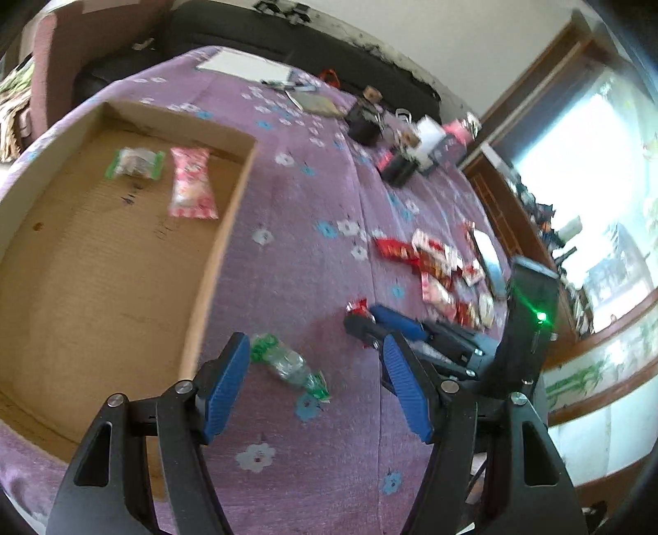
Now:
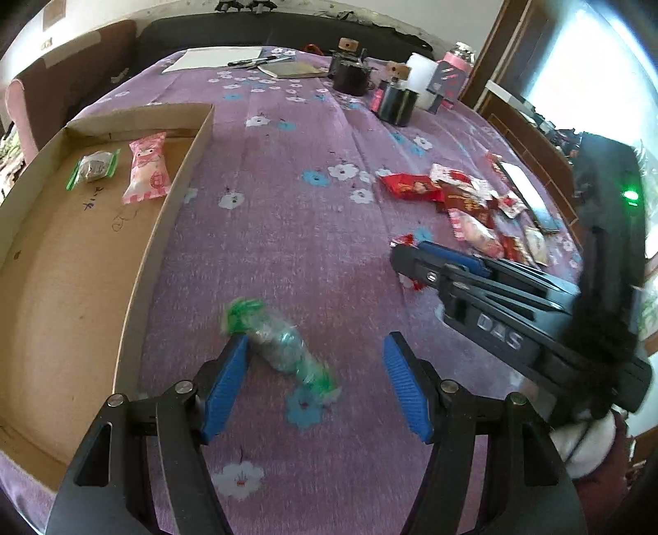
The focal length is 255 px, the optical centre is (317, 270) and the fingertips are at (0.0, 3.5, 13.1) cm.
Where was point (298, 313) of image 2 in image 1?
[306, 339]
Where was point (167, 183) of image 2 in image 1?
[212, 207]
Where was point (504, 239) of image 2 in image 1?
[459, 304]
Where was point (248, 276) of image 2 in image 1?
[273, 305]
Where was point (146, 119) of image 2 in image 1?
[191, 130]
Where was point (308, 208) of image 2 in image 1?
[319, 256]
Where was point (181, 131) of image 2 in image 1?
[219, 152]
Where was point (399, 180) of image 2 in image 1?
[388, 244]
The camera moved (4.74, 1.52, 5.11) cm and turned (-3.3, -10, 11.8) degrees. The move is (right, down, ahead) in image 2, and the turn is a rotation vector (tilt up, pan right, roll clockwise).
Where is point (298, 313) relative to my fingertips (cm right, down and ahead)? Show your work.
Match in image 1: (306, 339)
Lens distortion: small
Corrected for the turn = (306, 339) rotated by (3.3, 10, -11.8) degrees = (363, 320)
Shift in x = 363 - 298 = 65 px
Pixels from centre = 363 - 317 = 46 px
Depth = (focal length * move right - pixels from centre * move ahead) / shift = (255 * 4.74 - 46 * 5.11) / 65 = (1208.7 - 235.06) / 65 = 973.64 / 65 = 15.0 cm
Right of the camera = (x - centre x) * depth / focal length = (298 - 317) * 15.0 / 255 = -1.1 cm
Down from the camera = (y - centre y) * depth / focal length = (313 - 270) * 15.0 / 255 = 2.5 cm
Offset = (right, down, depth) - fingertips = (-1.1, 2.5, 15.0) - (0.0, 3.5, 13.1) = (-1.1, -1.0, 1.9) cm
Between the fingers? no
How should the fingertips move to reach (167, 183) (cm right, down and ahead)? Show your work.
Match in image 1: (212, 207)
Lens distortion: too large to triangulate
Depth by eye ~ 15.8 cm
Right of the camera ~ -11.2 cm
Down from the camera ~ -6.4 cm
Offset = (right, down, depth) - fingertips = (-11.2, -6.4, 15.8) - (0.0, 3.5, 13.1) = (-11.2, -9.9, 2.7) cm
Between the fingers? no
